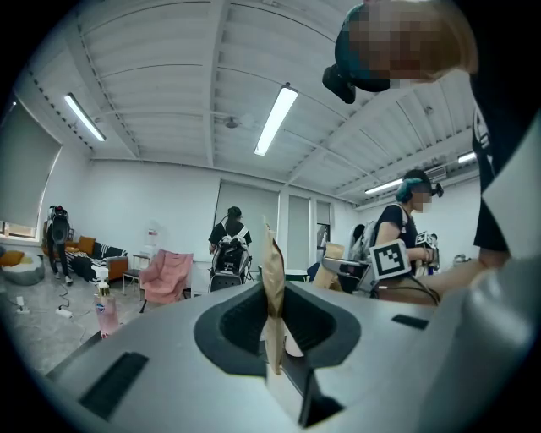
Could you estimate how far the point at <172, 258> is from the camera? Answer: About 175cm.
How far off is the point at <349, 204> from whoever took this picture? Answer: About 431cm.
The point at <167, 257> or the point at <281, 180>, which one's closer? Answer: The point at <167, 257>.
